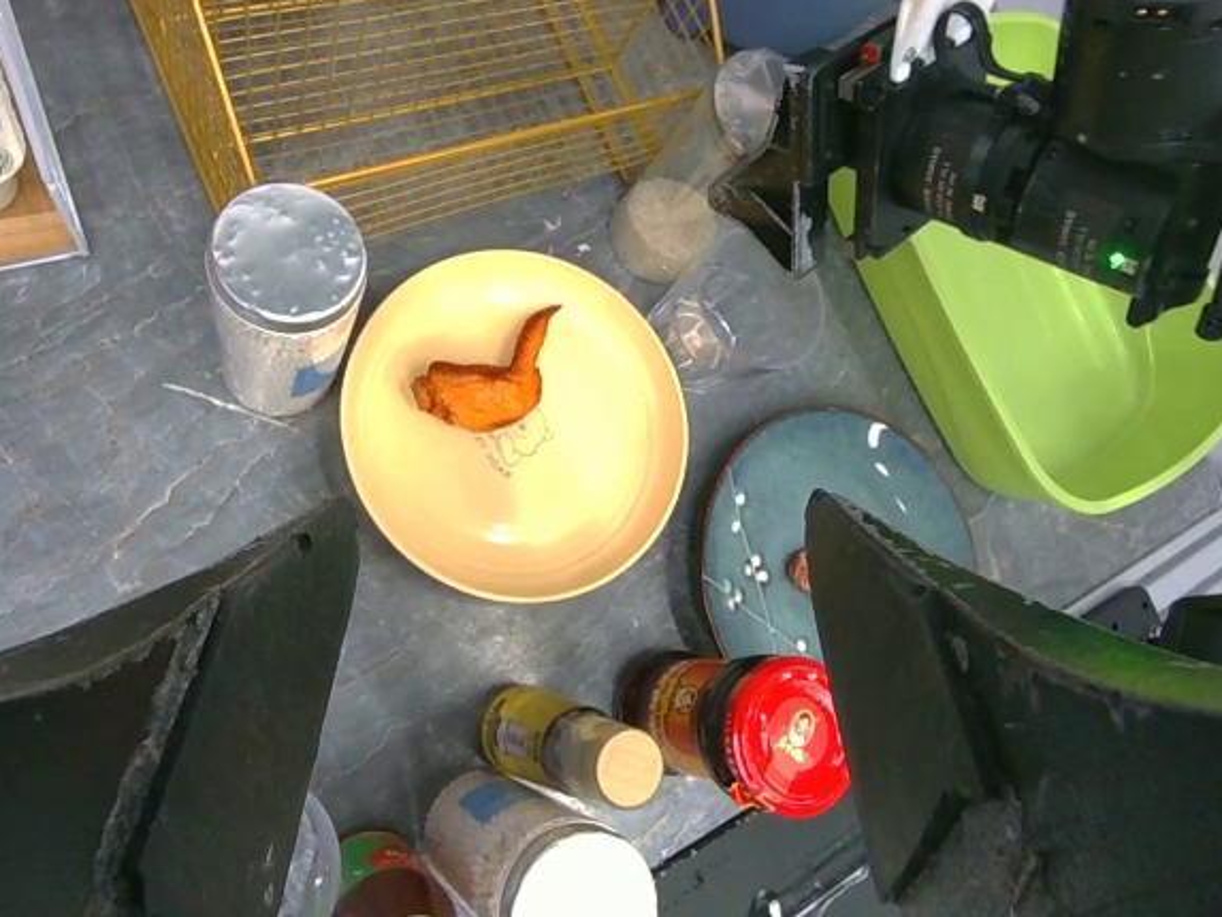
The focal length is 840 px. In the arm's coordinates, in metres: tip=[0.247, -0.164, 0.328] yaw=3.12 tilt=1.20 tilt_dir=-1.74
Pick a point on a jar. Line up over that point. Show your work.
Jar: at (745, 724)
Where the gripper would land: (365, 617)
Offset right in the image ~ 0.144 m
Offset up in the image ~ -0.049 m
Image right, in the arm's axes = (cos(yaw), sin(yaw)) = (cos(3.12), sin(3.12)) = (-1.000, 0.022)
Image up, in the arm's axes = (-sin(yaw), cos(yaw)) = (-0.022, -1.000)
Move = offset right * image right + offset up * image up = 0.144 * (-1.000, 0.022) + (-0.049) * (-0.022, -1.000) = (-0.143, 0.052) m
Goal = tip + move = (0.247, -0.164) + (-0.143, 0.052) = (0.104, -0.112) m
Length of the move = sqrt((-0.143)**2 + 0.052**2) = 0.152 m
Lined up already (within 0.02 m)? 0.152 >= 0.02, so no
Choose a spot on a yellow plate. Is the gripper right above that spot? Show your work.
Yellow plate: at (527, 512)
Where the gripper would land: (365, 617)
Offset right in the image ~ 0.085 m
Offset up in the image ~ 0.059 m
Image right, in the arm's axes = (cos(yaw), sin(yaw)) = (cos(3.12), sin(3.12)) = (-1.000, 0.022)
Image up, in the arm's axes = (-sin(yaw), cos(yaw)) = (-0.022, -1.000)
Move = offset right * image right + offset up * image up = 0.085 * (-1.000, 0.022) + 0.059 * (-0.022, -1.000) = (-0.086, -0.057) m
Goal = tip + move = (0.247, -0.164) + (-0.086, -0.057) = (0.161, -0.221) m
Length of the move = sqrt((-0.086)**2 + (-0.057)**2) = 0.103 m
Lined up (within 0.02 m)? 0.103 >= 0.02, so no
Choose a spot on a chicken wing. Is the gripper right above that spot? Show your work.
Chicken wing: at (480, 399)
Where the gripper would land: (365, 617)
Offset right in the image ~ 0.050 m
Offset up in the image ~ 0.114 m
Image right, in the arm's axes = (cos(yaw), sin(yaw)) = (cos(3.12), sin(3.12)) = (-1.000, 0.022)
Image up, in the arm's axes = (-sin(yaw), cos(yaw)) = (-0.022, -1.000)
Move = offset right * image right + offset up * image up = 0.050 * (-1.000, 0.022) + 0.114 * (-0.022, -1.000) = (-0.053, -0.113) m
Goal = tip + move = (0.247, -0.164) + (-0.053, -0.113) = (0.194, -0.277) m
Length of the move = sqrt((-0.053)**2 + (-0.113)**2) = 0.125 m
Lined up (within 0.02 m)? 0.125 >= 0.02, so no
